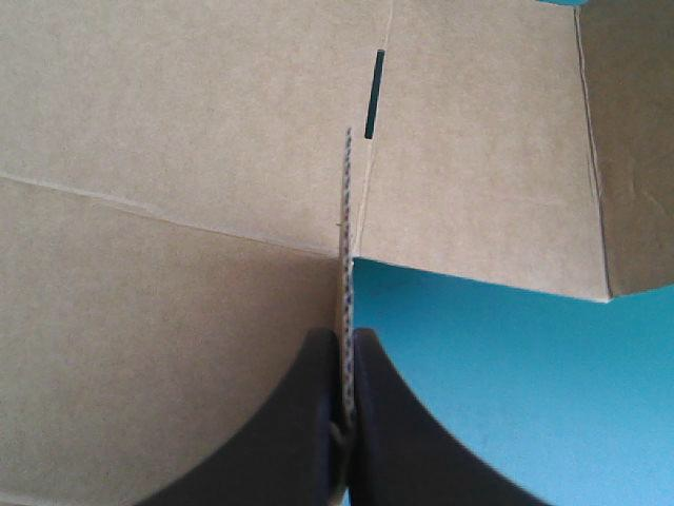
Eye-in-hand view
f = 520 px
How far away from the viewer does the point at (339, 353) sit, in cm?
Roughly 10.6 cm.
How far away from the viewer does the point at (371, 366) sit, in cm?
Roughly 9.9 cm.
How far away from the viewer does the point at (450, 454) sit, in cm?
Roughly 7.2 cm.
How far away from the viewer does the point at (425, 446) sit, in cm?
Roughly 7.4 cm.
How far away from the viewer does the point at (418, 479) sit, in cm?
Roughly 6.5 cm.
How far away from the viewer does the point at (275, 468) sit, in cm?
Roughly 6.7 cm.
